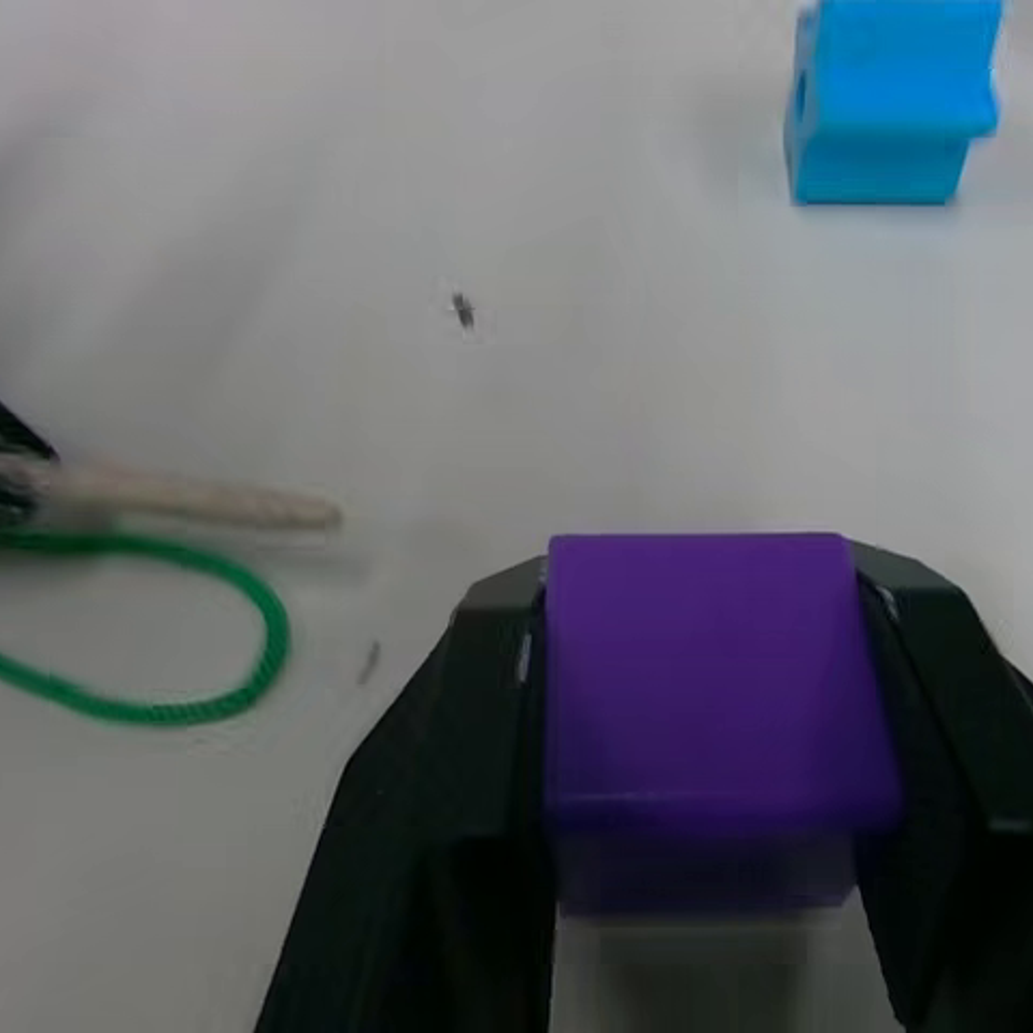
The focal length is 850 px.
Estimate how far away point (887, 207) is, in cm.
17.0
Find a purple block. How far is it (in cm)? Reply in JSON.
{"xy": [706, 685], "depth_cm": 7.2}
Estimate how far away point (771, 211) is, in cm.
17.2
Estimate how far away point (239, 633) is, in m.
0.117
